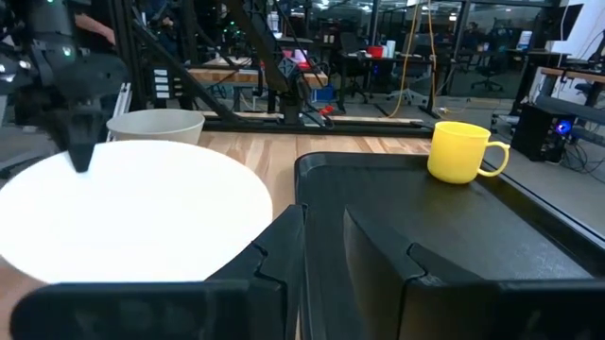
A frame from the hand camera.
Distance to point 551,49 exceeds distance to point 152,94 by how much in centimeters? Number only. 244.4
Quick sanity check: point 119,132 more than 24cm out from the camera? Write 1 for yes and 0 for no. 1
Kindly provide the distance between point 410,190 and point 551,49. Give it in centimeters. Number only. 383.3
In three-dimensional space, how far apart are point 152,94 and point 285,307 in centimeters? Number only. 77.5
